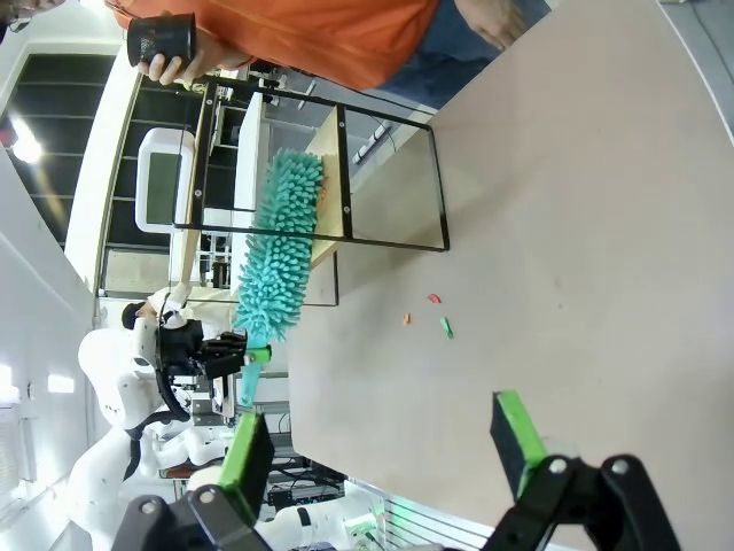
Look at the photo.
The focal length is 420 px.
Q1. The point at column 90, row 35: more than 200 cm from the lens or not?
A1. yes

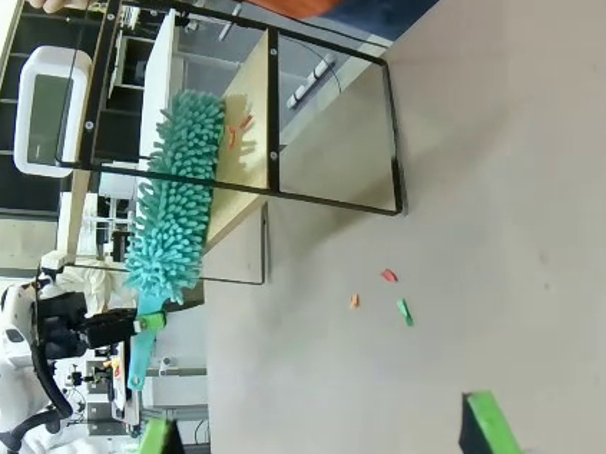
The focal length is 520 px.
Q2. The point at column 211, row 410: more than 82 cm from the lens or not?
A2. yes

